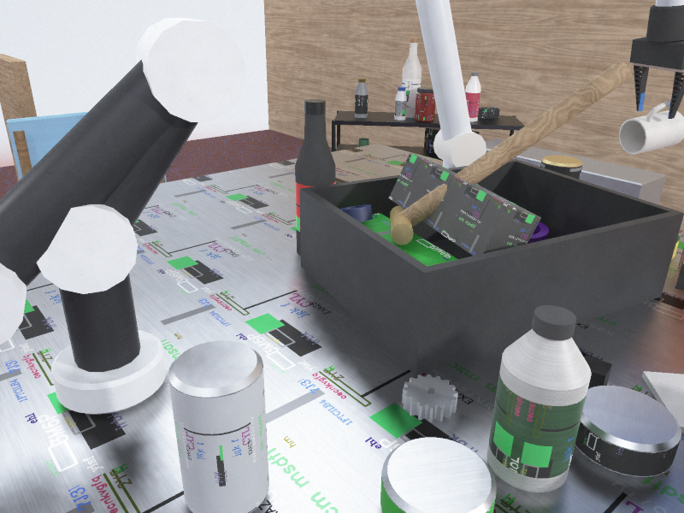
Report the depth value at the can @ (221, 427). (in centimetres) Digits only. 37.9
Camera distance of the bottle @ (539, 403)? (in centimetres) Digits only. 41.7
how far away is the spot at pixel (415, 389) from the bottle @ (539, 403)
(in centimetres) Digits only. 14.8
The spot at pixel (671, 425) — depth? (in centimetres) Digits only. 47.3
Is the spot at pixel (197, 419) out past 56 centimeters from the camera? no
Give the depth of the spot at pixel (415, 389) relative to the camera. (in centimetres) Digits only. 54.3
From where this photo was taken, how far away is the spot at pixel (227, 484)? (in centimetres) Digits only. 40.1
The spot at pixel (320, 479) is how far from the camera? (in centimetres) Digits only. 45.9
